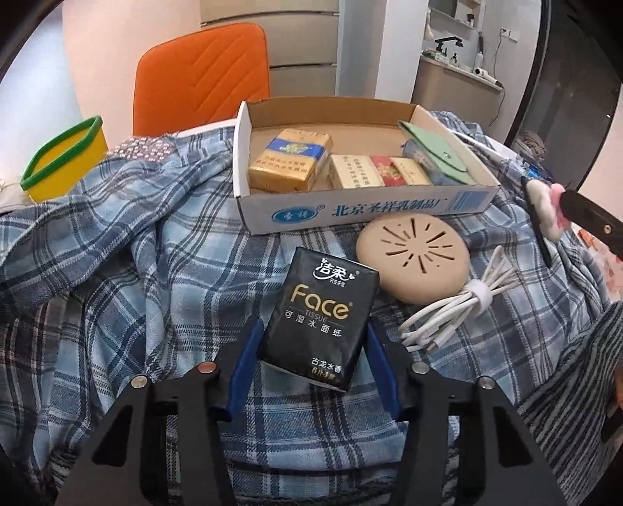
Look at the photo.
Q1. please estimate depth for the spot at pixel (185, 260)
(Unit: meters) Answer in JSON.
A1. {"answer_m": 0.153}

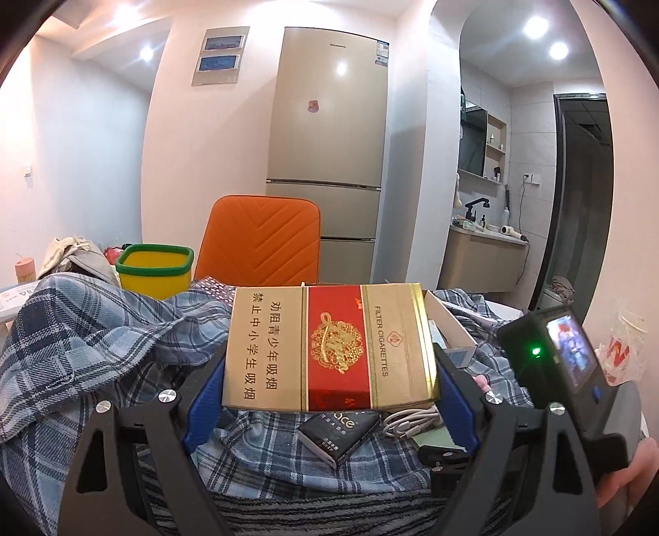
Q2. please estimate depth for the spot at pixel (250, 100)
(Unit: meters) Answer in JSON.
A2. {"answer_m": 1.278}

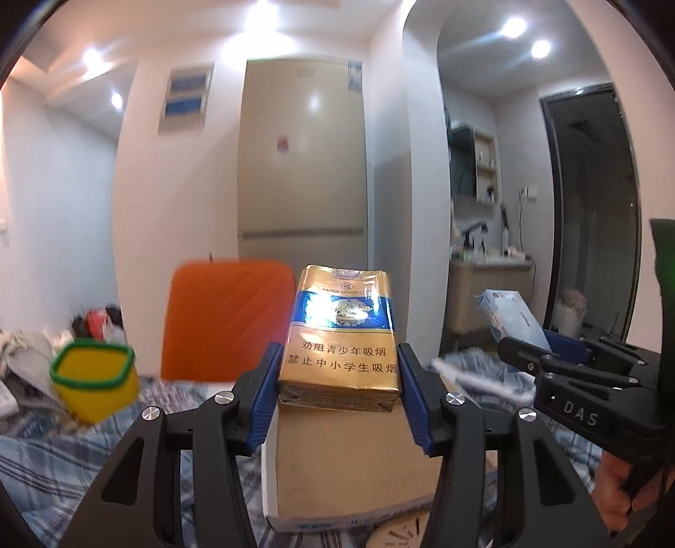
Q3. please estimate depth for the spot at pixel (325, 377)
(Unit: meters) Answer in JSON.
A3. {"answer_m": 0.096}

